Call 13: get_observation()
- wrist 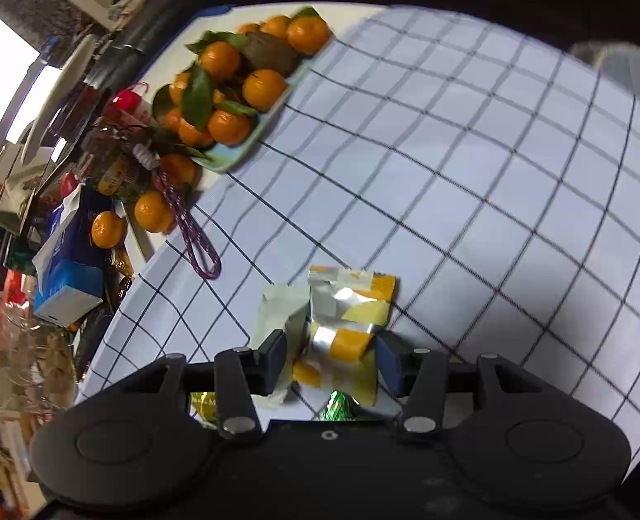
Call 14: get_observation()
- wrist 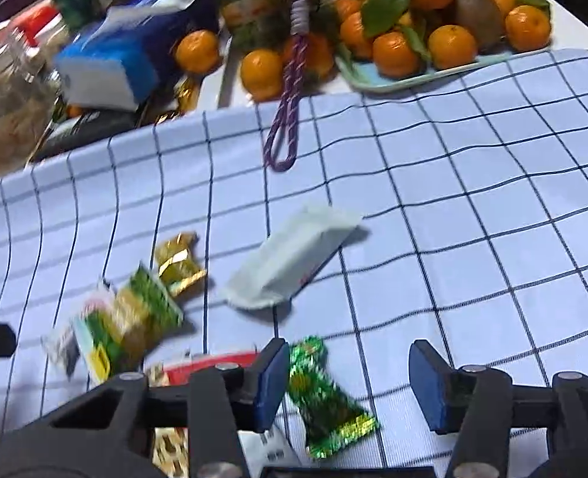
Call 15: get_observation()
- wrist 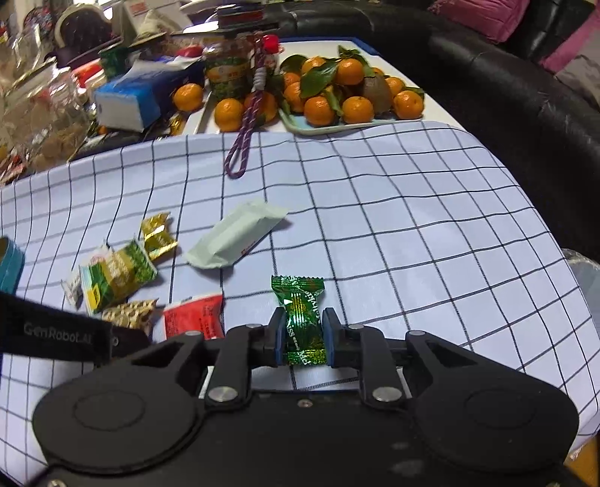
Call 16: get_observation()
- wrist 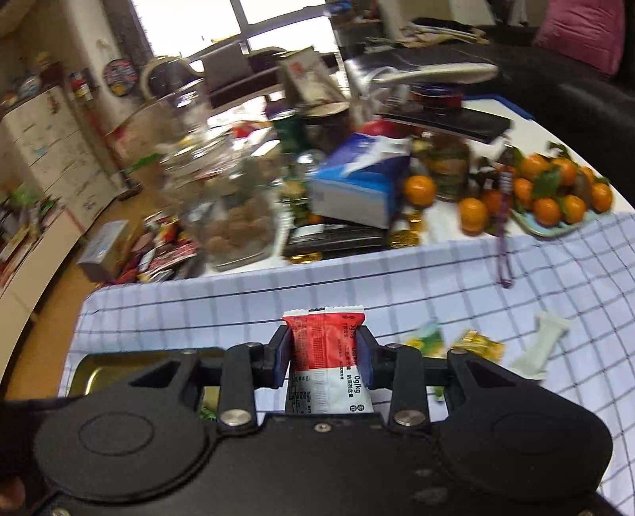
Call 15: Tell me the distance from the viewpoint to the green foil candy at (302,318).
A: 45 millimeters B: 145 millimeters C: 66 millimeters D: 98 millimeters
B

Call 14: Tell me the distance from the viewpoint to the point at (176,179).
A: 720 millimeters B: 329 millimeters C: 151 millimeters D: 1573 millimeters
B

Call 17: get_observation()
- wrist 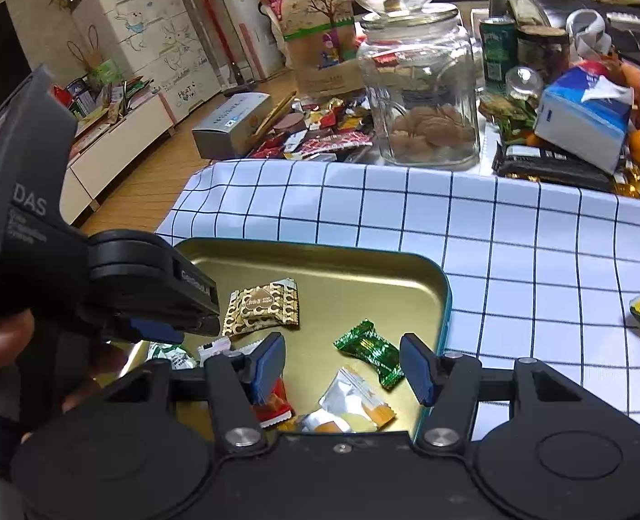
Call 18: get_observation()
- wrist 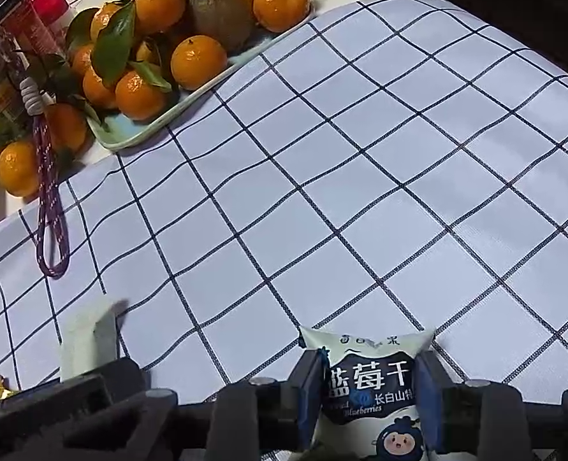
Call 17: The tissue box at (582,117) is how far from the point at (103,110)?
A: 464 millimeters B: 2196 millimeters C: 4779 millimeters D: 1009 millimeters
B

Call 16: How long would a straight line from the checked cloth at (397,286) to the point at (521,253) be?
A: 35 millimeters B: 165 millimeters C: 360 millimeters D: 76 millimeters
B

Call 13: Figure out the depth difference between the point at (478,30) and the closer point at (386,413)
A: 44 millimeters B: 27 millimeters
A

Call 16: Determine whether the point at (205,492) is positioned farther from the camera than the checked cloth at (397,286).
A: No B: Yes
A

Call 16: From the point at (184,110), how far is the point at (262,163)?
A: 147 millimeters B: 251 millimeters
B

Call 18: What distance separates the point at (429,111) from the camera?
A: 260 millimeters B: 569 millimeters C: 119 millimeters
A

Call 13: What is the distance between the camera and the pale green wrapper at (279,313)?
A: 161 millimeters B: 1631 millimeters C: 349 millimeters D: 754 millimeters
A

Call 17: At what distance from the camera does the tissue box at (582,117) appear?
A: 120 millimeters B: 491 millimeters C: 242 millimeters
C

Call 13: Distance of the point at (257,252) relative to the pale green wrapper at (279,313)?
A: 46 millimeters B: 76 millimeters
B

